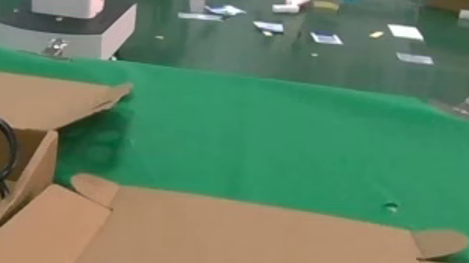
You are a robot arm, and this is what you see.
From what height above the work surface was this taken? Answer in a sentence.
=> The camera is 28.6cm above the work surface.
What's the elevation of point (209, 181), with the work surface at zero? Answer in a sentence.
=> Point (209, 181) is 0.0cm above the work surface.
